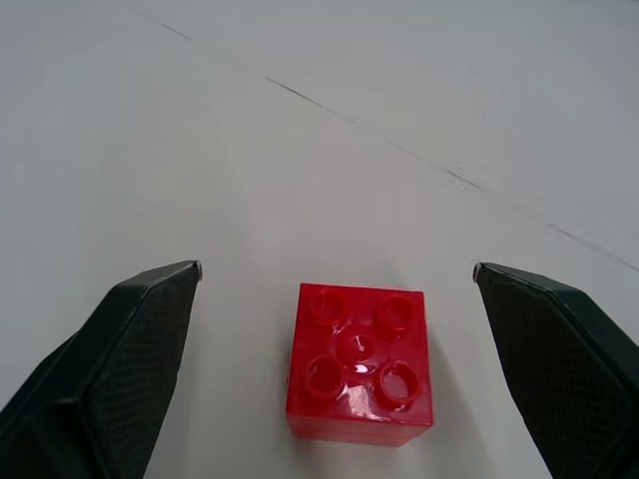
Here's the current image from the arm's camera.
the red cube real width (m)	0.031
